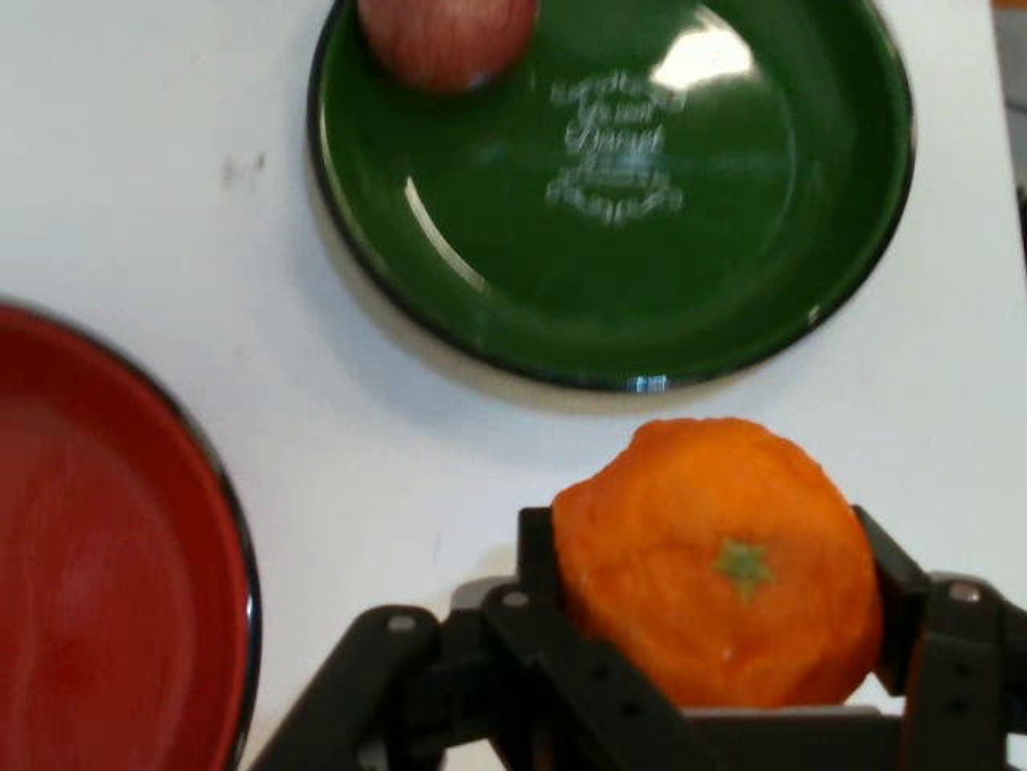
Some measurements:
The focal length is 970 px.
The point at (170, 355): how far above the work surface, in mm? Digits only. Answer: 0
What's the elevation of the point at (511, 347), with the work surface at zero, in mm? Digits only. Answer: 22
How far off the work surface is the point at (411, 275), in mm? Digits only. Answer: 20
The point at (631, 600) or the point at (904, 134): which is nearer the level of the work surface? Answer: point at (904, 134)
